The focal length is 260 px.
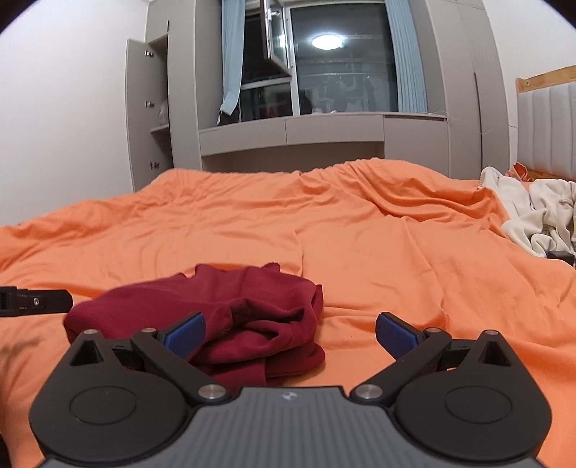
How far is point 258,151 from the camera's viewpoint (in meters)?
1.969

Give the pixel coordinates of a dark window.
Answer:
(342,61)

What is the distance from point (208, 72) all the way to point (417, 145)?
5.954ft

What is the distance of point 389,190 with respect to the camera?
2.667 ft

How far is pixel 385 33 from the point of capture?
1.951 metres

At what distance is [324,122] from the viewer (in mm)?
1676

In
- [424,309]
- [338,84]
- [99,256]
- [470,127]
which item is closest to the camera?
[424,309]

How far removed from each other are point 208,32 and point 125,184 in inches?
61.81

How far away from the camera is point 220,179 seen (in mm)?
1281

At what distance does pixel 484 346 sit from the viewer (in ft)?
0.235

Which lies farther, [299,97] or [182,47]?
[299,97]

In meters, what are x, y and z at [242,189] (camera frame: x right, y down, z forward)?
(-0.208, -0.261, 1.115)

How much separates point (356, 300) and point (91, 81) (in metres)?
2.249

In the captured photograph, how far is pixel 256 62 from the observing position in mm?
2127

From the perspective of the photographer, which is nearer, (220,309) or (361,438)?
(361,438)

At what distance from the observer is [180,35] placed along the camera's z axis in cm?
158.1

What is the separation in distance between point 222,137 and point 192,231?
1.374 m

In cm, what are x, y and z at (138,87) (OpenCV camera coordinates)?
(-133.1, -141.6, 172.5)
